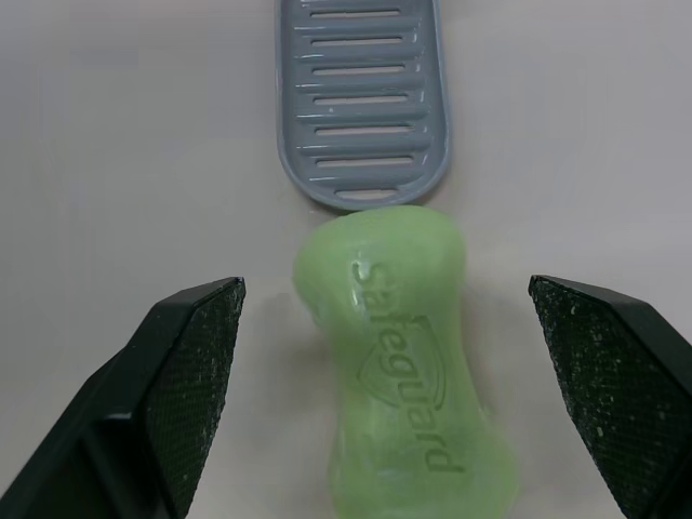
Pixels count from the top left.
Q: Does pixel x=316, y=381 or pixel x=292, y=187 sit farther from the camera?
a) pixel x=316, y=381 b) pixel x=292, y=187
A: b) pixel x=292, y=187
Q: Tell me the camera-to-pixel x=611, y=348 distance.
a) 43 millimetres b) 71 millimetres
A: b) 71 millimetres
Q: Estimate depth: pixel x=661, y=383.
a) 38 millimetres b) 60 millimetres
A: b) 60 millimetres
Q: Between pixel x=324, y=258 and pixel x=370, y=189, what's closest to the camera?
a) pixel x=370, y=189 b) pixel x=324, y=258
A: b) pixel x=324, y=258
